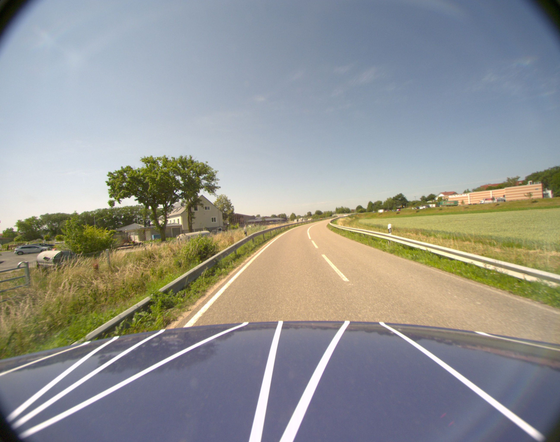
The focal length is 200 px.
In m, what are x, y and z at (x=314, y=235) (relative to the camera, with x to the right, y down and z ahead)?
(3.43, 1.29, 20.12)

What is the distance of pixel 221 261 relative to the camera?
716cm

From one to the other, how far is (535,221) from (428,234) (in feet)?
40.2

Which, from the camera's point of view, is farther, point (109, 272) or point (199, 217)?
point (199, 217)

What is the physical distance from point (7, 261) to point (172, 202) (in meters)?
20.0

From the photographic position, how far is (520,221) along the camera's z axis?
21.0 meters

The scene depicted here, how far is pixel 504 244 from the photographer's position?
12.0 m

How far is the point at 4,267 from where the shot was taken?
19.5 metres

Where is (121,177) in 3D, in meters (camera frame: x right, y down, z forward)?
(-24.04, -6.85, 29.63)

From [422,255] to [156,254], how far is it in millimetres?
12816

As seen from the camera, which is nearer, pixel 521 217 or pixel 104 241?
pixel 104 241

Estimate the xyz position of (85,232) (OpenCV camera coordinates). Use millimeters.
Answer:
(-19182, 864, 19287)

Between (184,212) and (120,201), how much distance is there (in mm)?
17586

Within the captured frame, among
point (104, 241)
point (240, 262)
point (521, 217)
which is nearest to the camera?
point (240, 262)

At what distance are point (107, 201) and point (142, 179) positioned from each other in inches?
228

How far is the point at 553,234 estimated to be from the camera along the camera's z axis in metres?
11.7

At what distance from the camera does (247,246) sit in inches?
501

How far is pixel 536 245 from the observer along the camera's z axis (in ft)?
33.6

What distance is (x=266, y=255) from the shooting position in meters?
9.61

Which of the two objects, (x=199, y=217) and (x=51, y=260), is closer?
(x=51, y=260)

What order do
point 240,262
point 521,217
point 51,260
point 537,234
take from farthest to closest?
point 521,217
point 51,260
point 537,234
point 240,262

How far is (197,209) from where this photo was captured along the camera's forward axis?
164ft

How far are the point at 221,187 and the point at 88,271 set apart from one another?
122 feet
